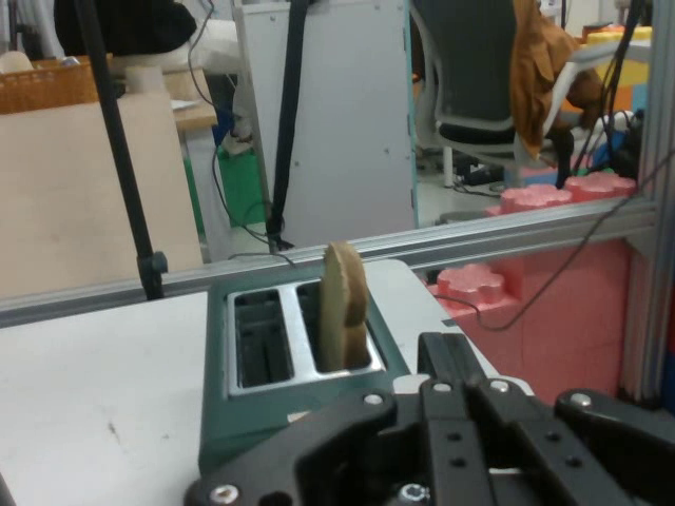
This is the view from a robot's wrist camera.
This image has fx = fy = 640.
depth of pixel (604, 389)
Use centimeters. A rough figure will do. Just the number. 142
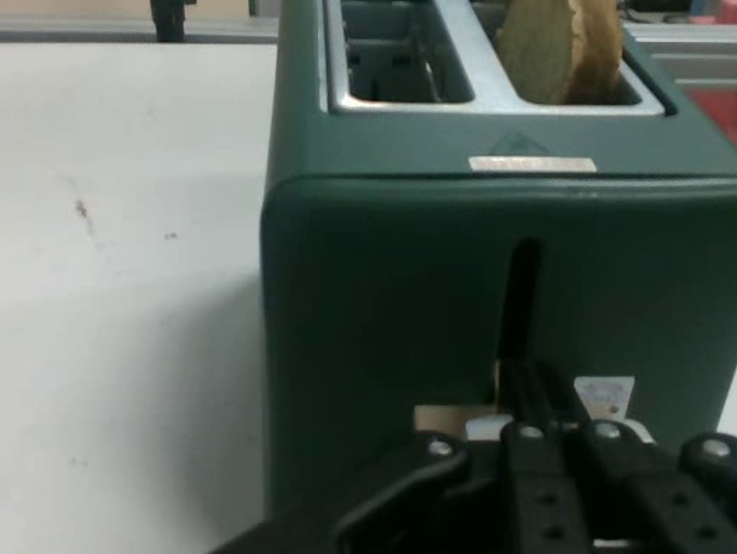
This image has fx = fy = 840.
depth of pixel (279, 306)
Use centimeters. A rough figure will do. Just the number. 20
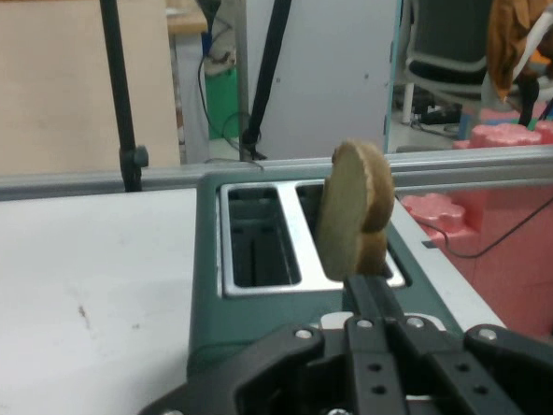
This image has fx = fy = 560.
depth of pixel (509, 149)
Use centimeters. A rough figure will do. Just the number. 108
